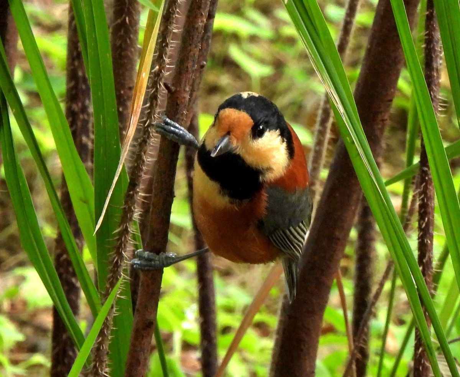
estimated depth of the varied tit: 0.401 m
